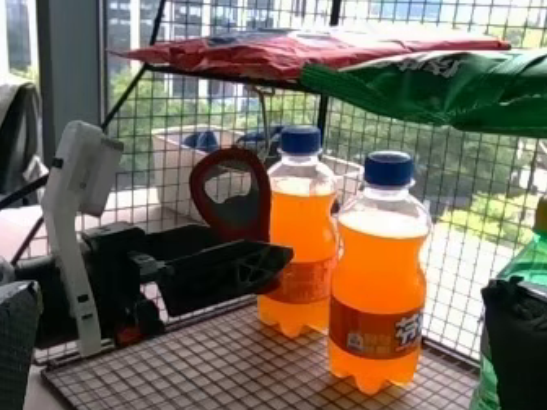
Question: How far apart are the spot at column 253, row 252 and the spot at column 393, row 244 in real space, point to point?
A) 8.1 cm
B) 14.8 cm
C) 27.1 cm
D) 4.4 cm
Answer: A

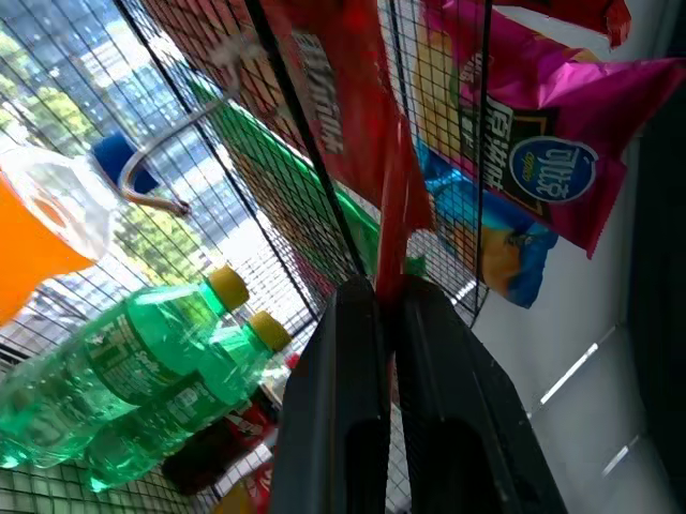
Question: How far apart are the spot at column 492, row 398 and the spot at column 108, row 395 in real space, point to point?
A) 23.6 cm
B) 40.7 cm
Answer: A

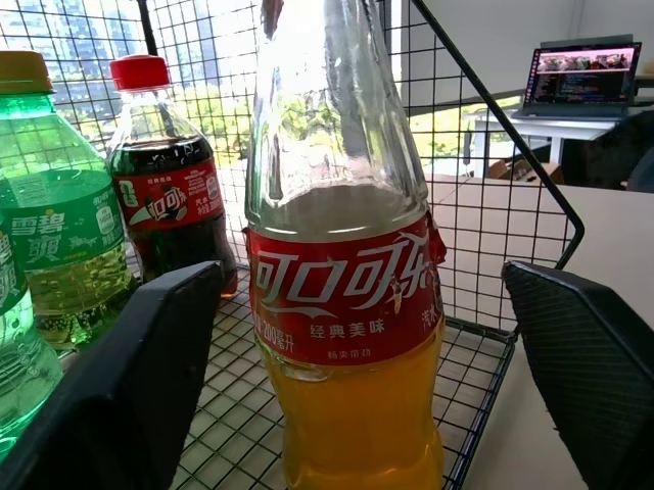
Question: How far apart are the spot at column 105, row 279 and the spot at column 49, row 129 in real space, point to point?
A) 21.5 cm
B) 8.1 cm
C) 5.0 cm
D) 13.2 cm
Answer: B

